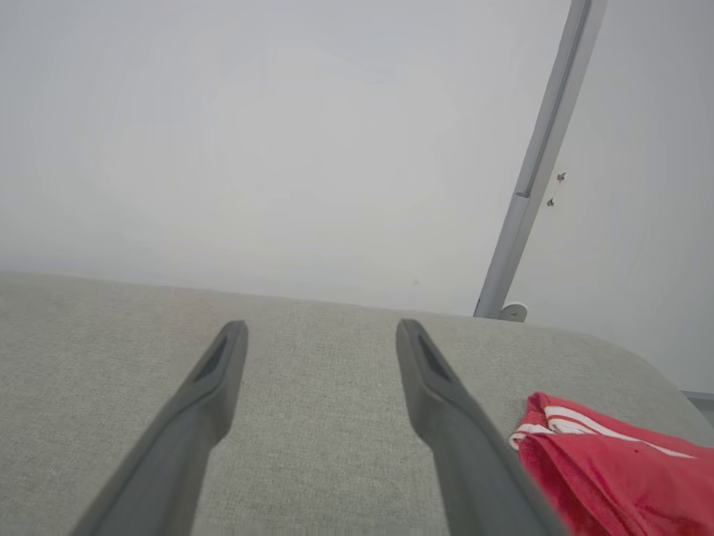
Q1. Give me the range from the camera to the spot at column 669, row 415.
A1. 347 mm.

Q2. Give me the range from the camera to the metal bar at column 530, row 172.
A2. 555 mm.

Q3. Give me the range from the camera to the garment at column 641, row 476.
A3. 210 mm.

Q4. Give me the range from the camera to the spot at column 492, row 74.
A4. 474 mm.

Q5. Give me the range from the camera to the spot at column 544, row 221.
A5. 617 mm.

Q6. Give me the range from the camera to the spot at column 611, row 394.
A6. 356 mm.

